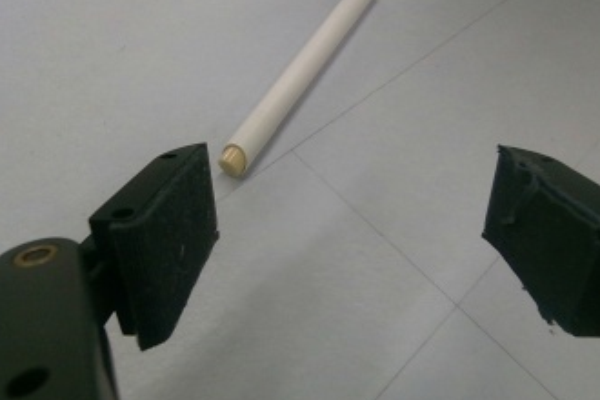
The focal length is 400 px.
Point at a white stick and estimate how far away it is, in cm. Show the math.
Location: (299, 82)
Edges: (285, 69), (308, 86)
Span in the image = √((308 - 285)² + (86 - 69)²) = 29 px
Physical span ≈ 1.3 cm
Distance = focal length · physical span / span in the image = 400 · 1.3 / 29 = 17.9 cm
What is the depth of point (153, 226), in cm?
7.7
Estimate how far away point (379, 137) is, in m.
0.18
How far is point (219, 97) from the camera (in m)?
0.18
